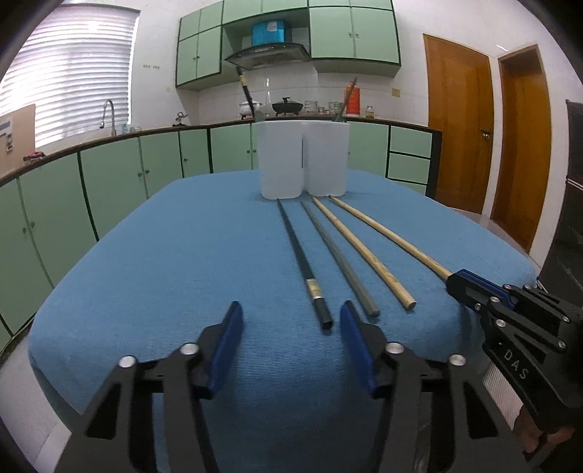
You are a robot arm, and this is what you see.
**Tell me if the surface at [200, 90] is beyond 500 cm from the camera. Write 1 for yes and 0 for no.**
0

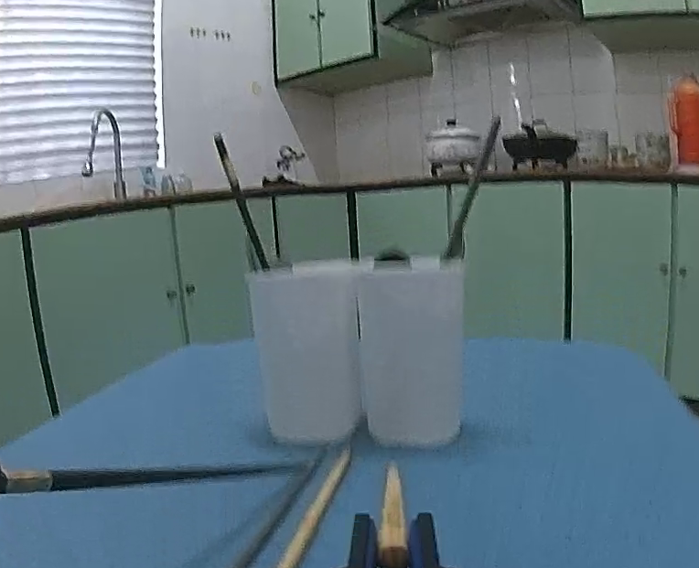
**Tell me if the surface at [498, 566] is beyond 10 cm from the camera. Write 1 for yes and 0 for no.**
1

